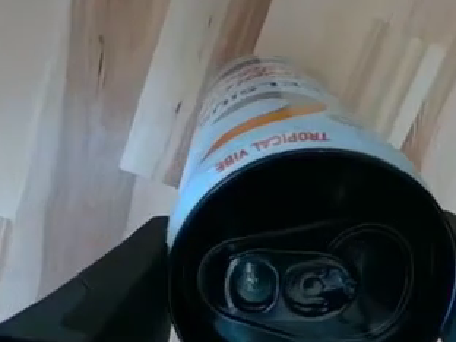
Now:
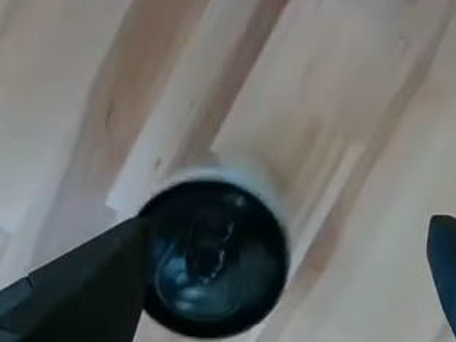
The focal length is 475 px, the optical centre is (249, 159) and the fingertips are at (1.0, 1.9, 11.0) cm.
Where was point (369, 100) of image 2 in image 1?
out of view
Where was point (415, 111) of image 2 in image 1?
out of view
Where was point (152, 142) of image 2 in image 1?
[166, 78]
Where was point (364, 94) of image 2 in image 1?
out of view
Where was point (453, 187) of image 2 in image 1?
out of view
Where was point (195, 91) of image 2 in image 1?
out of view
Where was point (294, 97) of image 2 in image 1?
out of view
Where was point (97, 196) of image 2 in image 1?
[107, 159]
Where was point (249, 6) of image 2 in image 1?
out of view
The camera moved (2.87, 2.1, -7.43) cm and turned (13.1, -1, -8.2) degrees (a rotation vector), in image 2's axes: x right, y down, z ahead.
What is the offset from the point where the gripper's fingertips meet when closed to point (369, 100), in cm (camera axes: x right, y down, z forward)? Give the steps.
Match in image 1: out of view, so can't triangulate
Depth by eye: about 30.3 cm
Right of the camera = (x - centre x) * depth / focal length = (369 - 249) * 30.3 / 475 = 7.7 cm
Down from the camera = (y - centre y) * depth / focal length = (100 - 159) * 30.3 / 475 = -3.8 cm
From the fingertips = (right, down, depth) - fingertips = (7.7, -3.8, 30.3) - (1.0, 1.9, 11.0) = (6.7, -5.7, 19.3) cm
Would closing now pinch that exact spot? no
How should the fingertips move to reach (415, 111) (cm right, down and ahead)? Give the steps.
Match in image 1: out of view, so can't triangulate
Depth by eye: about 30.2 cm
Right of the camera = (x - centre x) * depth / focal length = (415 - 249) * 30.2 / 475 = 10.6 cm
Down from the camera = (y - centre y) * depth / focal length = (111 - 159) * 30.2 / 475 = -3.1 cm
From the fingertips = (right, down, depth) - fingertips = (10.6, -3.1, 30.2) - (1.0, 1.9, 11.0) = (9.6, -5.0, 19.2) cm
Would closing now pinch that exact spot? no
